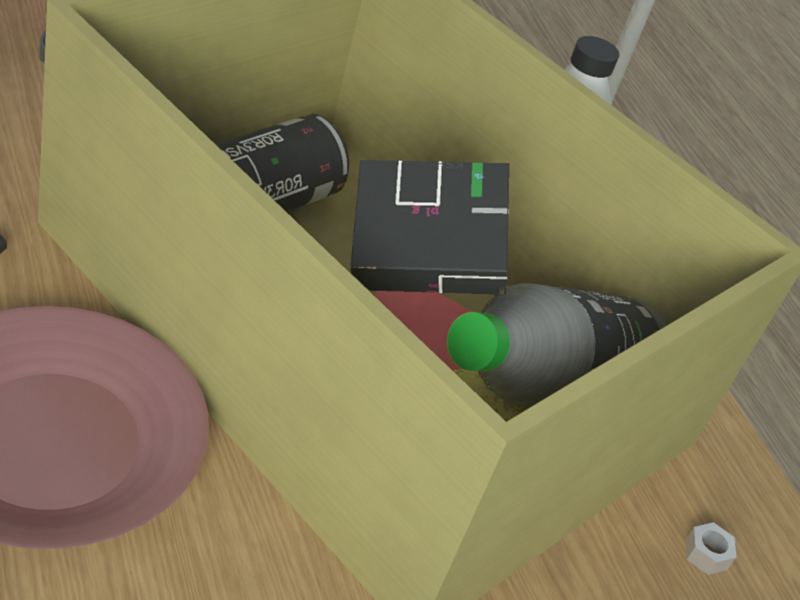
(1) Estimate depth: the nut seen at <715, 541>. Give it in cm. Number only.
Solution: 74.4
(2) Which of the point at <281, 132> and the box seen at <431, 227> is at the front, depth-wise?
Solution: box seen at <431, 227>
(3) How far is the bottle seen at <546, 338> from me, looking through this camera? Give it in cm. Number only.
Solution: 64.3
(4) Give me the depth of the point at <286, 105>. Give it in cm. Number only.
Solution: 90.3
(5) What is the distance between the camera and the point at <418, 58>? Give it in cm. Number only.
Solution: 86.2
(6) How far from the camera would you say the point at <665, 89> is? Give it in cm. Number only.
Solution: 283.1
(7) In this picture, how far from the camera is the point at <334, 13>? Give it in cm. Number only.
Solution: 87.3
